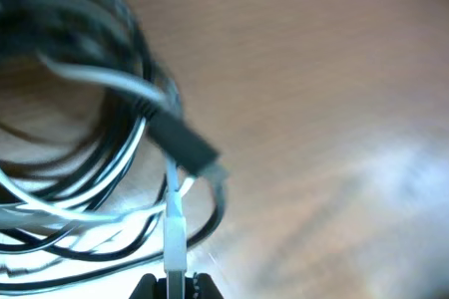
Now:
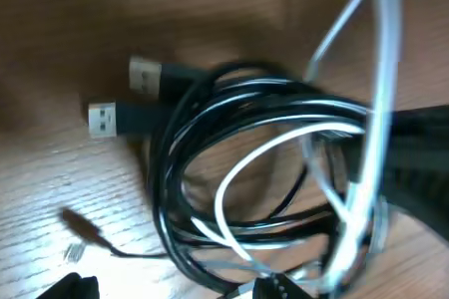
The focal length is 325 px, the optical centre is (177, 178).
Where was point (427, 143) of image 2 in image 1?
moved
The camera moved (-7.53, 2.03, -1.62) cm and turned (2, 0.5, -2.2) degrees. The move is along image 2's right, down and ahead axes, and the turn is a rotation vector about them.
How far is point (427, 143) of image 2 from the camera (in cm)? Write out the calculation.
Match in image 1: it moved, so can't triangulate
Estimated depth ≈ 10.4 cm
